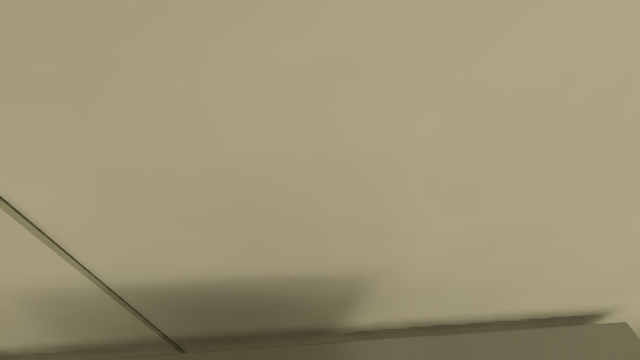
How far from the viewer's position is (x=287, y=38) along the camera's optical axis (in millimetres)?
156

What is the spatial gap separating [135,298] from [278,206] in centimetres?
26.1

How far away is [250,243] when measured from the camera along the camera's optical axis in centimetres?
29.5

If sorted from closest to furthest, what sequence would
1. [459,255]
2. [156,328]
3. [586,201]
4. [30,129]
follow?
[30,129] → [586,201] → [459,255] → [156,328]

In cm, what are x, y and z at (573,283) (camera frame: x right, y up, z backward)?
(37.3, -15.2, -42.5)

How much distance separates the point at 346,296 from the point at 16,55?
1.296 ft

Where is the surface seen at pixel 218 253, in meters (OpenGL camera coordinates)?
(-0.107, -0.078, -0.305)

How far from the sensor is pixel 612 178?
0.258m

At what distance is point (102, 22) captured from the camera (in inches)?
5.72

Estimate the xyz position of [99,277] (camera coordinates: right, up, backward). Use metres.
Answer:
(-0.248, -0.110, -0.325)

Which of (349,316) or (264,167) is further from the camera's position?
(349,316)

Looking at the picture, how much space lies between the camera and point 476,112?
0.198 m

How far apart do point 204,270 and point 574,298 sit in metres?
0.571

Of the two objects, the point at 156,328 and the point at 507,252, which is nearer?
the point at 507,252

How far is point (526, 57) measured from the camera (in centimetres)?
17.3

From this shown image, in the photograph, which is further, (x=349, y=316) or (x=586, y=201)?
(x=349, y=316)

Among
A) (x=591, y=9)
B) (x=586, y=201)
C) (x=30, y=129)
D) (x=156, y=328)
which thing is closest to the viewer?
(x=591, y=9)

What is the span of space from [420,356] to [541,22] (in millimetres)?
491

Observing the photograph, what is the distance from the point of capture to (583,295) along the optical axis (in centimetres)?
46.3

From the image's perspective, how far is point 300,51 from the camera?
6.36 inches

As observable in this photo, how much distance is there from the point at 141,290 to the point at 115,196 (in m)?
0.178

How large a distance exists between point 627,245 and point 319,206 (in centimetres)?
38.9

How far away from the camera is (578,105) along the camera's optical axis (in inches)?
7.86
